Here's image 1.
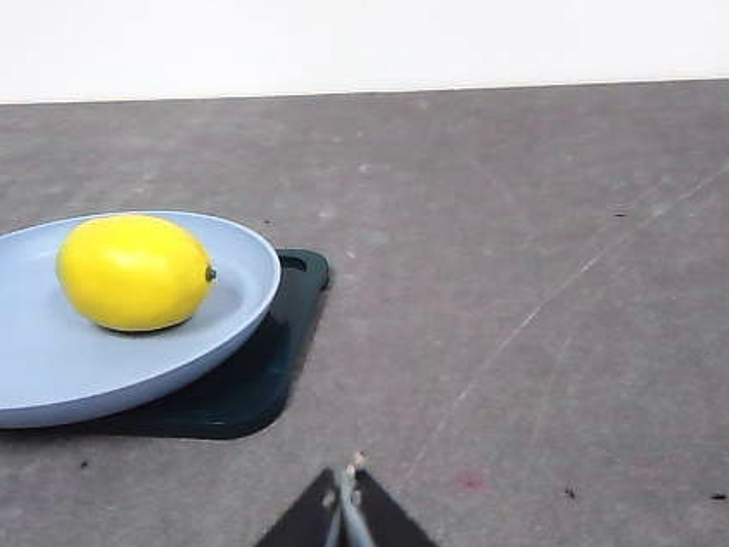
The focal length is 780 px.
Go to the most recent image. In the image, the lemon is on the left.
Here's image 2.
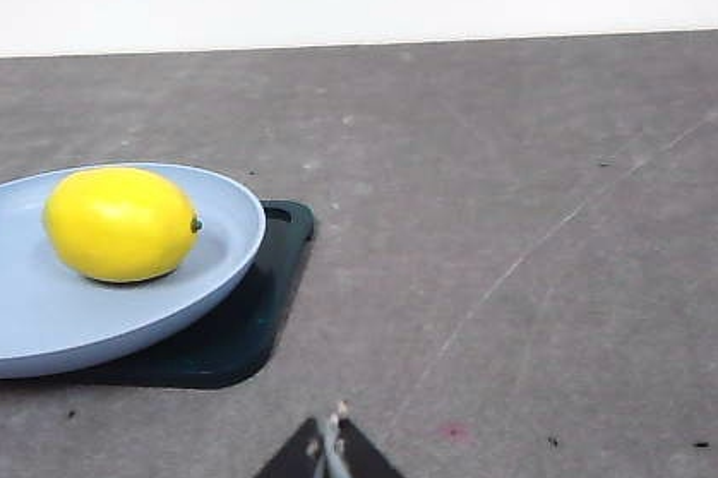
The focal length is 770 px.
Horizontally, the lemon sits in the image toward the left.
